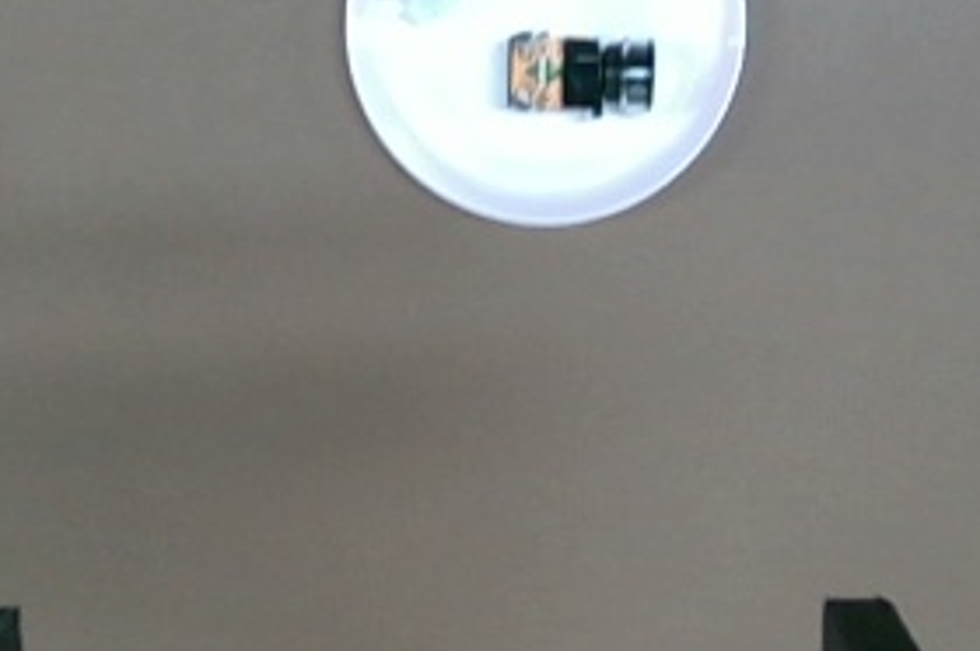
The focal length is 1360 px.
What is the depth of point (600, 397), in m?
0.65
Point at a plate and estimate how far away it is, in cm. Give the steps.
Position in the image: (432, 131)
Edge pixels: (344, 24), (747, 24)
Span in pixels = 747 - 344 = 403 px
Real span ≈ 18.6 cm
Distance from the camera = focal length * real span / span in pixels = 1360 * 18.6 / 403 = 62.8 cm
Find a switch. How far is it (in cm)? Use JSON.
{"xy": [582, 78], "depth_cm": 62.0}
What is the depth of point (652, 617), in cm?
66.3
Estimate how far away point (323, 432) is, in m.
0.66
